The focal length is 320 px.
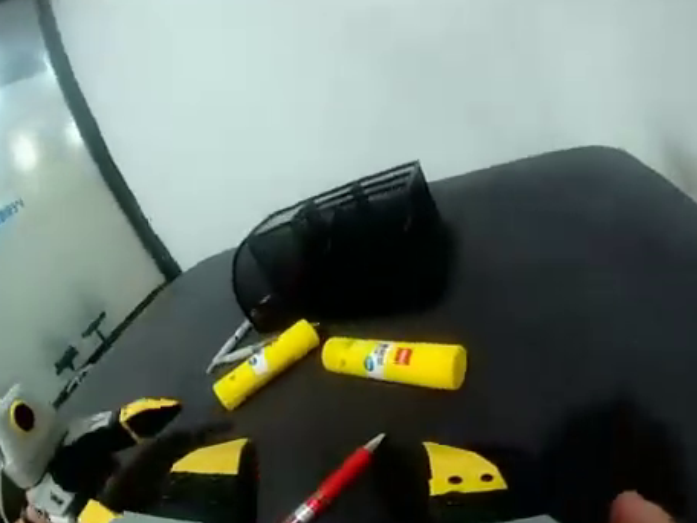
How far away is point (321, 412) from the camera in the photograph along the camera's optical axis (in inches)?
8.93

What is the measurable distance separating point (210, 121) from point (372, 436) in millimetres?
737

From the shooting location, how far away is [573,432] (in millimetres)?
125

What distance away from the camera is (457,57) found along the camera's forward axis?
18.15 inches

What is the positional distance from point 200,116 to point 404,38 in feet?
1.60

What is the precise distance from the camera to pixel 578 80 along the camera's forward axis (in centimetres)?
39.6

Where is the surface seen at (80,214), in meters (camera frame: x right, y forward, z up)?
(-0.814, 0.732, 0.170)

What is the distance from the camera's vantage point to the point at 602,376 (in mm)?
141

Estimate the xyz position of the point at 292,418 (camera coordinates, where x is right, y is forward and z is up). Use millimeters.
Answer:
(-44, 233, -124)

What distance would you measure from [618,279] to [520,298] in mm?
90

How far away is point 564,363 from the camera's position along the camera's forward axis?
165mm

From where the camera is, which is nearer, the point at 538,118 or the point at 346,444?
the point at 346,444

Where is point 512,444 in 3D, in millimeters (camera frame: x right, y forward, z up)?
(92, 140, -97)

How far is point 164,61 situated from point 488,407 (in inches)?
35.63

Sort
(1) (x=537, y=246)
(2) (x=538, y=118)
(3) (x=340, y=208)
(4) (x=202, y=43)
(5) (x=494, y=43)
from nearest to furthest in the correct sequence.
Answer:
(1) (x=537, y=246) < (3) (x=340, y=208) < (5) (x=494, y=43) < (2) (x=538, y=118) < (4) (x=202, y=43)

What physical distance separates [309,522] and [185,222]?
89.9cm

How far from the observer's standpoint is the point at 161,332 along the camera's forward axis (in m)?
0.57

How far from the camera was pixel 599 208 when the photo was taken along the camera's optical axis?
27.9 cm

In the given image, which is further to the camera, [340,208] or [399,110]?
[399,110]

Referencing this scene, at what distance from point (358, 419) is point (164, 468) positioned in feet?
0.65

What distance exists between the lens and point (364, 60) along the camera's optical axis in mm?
512

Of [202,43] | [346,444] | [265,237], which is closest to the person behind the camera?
[346,444]

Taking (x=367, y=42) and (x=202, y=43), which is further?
(x=202, y=43)
